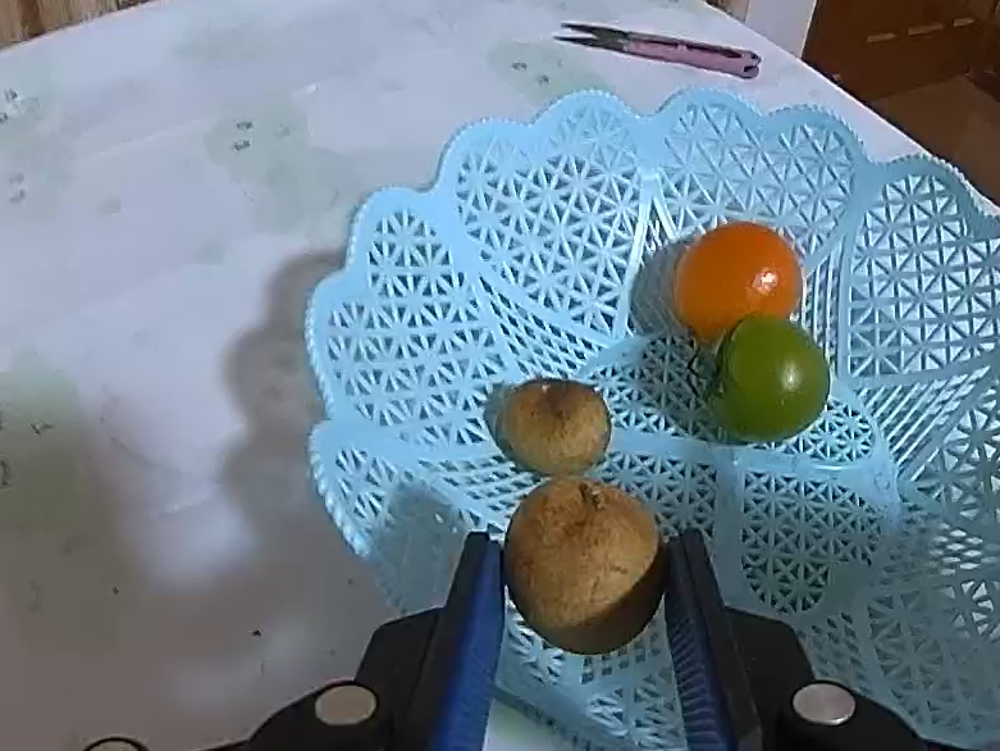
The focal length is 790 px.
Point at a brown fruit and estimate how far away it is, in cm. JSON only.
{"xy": [583, 583], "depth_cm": 11.9}
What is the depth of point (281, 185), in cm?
28.4
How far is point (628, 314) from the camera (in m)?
0.25
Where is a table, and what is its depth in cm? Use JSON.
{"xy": [80, 303], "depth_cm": 23.6}
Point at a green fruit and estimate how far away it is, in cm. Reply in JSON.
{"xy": [770, 374], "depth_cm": 20.1}
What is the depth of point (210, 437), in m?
0.21
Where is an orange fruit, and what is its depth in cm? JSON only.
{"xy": [736, 281], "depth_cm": 22.5}
